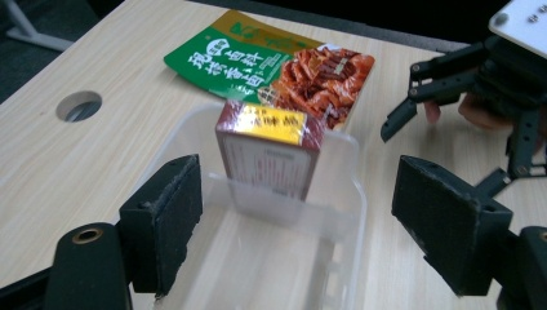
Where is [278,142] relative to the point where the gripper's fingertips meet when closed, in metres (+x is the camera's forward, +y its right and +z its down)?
(0.047, -0.007, -0.015)

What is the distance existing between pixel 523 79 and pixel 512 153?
54 millimetres

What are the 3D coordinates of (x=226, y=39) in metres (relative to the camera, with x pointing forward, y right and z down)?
(0.389, -0.066, -0.161)

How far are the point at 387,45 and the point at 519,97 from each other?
0.765 ft

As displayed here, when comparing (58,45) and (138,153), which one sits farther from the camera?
(58,45)

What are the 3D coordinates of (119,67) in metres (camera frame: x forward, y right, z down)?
(0.364, -0.202, -0.114)

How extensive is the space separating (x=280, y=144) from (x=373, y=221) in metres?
0.148

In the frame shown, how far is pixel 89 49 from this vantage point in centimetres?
38.4

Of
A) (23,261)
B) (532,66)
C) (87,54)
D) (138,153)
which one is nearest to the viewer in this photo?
(532,66)

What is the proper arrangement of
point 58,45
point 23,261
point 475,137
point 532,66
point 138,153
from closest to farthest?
point 532,66, point 23,261, point 138,153, point 475,137, point 58,45

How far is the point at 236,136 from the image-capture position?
16.3cm

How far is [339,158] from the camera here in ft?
0.681

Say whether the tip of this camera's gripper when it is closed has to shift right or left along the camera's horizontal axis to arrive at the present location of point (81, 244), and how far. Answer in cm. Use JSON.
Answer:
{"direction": "left", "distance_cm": 5.1}

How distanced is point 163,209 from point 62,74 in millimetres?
394

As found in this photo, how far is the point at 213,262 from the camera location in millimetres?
232

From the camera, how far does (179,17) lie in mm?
432

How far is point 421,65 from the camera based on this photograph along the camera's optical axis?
0.795ft

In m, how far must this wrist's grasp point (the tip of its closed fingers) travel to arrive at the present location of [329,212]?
0.100

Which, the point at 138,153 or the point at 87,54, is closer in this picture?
the point at 138,153

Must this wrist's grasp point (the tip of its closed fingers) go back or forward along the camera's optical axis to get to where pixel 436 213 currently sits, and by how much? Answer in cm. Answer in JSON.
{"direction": "back", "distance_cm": 3.5}

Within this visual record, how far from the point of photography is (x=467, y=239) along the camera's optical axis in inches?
2.69

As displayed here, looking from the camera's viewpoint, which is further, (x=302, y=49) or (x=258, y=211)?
(x=302, y=49)

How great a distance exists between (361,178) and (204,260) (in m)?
0.167

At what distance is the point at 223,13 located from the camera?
418 millimetres

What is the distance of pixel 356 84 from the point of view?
1.148ft

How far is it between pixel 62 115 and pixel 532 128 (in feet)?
1.477

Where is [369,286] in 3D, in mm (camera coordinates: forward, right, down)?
(228, 79, 107)
